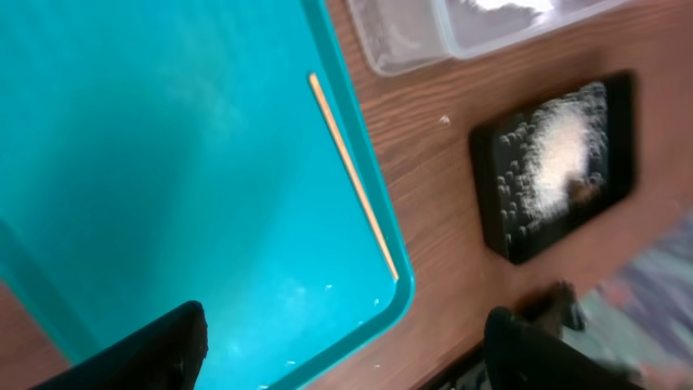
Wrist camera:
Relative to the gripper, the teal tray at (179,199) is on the left.
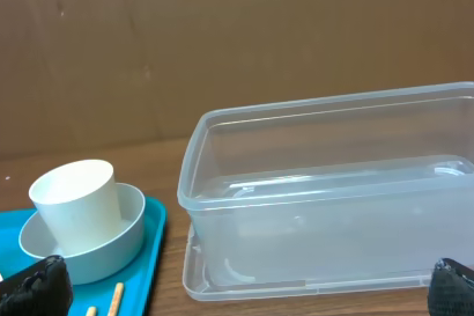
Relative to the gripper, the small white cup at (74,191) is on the left.
